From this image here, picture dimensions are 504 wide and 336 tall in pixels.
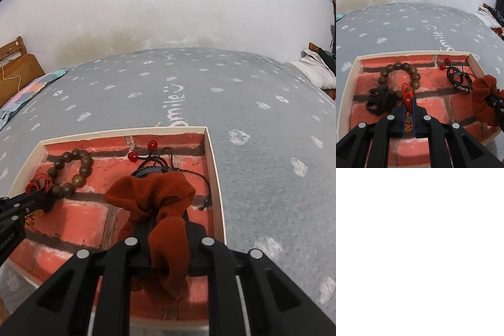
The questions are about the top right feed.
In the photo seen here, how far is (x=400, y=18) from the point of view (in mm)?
438

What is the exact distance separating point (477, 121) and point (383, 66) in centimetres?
26.5

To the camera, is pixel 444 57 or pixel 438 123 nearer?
pixel 438 123

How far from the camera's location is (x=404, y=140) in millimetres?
137

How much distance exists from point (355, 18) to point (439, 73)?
0.77 meters

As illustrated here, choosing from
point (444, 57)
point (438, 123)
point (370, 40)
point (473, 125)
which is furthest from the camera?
point (370, 40)

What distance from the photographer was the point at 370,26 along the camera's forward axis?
0.36m

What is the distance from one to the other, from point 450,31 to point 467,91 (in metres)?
0.34

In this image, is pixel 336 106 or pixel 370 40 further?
pixel 370 40

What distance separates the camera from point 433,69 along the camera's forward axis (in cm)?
23.4

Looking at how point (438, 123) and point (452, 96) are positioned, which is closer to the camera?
point (438, 123)

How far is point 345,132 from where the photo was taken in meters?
0.11

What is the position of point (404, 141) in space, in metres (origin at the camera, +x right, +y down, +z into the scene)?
(-0.023, 0.101, 0.137)

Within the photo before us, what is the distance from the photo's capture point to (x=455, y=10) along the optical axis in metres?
0.82

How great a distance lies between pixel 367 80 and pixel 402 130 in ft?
0.58

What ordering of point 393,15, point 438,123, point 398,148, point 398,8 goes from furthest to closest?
point 398,8
point 393,15
point 398,148
point 438,123

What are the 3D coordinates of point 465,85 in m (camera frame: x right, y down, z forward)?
(0.116, 0.004, 0.216)

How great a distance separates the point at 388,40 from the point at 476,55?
342 millimetres

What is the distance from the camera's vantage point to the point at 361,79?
0.630 feet

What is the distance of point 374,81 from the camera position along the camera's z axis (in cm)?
19.4

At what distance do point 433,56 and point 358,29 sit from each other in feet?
1.43

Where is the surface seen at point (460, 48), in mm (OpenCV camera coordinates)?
(156, -131, 309)

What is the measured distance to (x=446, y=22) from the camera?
469 mm
